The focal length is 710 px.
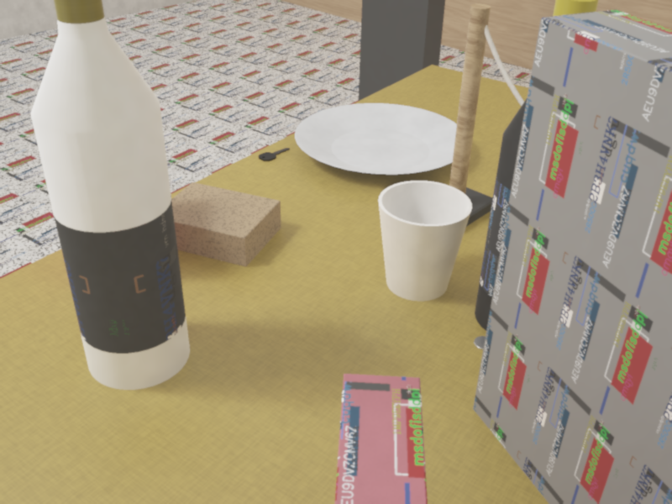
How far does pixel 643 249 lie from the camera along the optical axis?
0.372 metres

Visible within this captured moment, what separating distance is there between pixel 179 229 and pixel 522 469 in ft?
1.399

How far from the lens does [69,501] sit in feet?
1.642

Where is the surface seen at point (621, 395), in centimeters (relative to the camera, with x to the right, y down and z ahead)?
(16.6, 8.3, 41.2)

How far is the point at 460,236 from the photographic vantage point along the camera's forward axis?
67.3 cm

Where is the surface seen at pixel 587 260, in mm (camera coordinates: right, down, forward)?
(148, 5, 415)

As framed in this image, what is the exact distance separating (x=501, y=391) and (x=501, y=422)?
2.7cm

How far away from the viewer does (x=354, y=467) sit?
0.318 meters

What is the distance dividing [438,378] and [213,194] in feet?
1.137

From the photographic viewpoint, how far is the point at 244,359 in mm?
629

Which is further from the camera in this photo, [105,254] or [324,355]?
[324,355]

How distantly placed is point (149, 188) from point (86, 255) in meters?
0.070

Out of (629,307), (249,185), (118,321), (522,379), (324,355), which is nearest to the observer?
(629,307)

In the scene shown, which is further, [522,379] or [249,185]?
[249,185]

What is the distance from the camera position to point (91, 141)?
47.2 centimetres

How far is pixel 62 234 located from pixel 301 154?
50.0cm

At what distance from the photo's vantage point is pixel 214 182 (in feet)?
2.986

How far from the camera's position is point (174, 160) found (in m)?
2.566

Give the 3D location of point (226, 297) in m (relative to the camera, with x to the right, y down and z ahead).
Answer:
(-0.109, 0.046, 0.704)

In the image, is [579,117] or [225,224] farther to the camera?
[225,224]

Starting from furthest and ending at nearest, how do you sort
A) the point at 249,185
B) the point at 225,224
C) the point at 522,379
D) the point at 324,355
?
the point at 249,185 → the point at 225,224 → the point at 324,355 → the point at 522,379

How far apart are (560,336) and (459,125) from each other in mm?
385

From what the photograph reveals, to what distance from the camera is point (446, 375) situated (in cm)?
61.6
